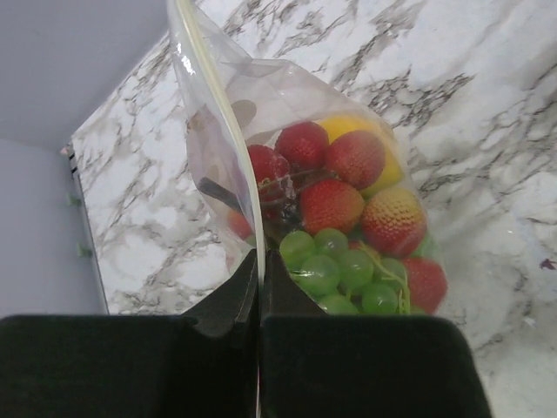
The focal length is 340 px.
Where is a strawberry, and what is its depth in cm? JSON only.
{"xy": [332, 204], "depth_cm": 19.6}
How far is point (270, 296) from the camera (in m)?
0.090
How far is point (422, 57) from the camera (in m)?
0.326
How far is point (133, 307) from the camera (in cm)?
48.4
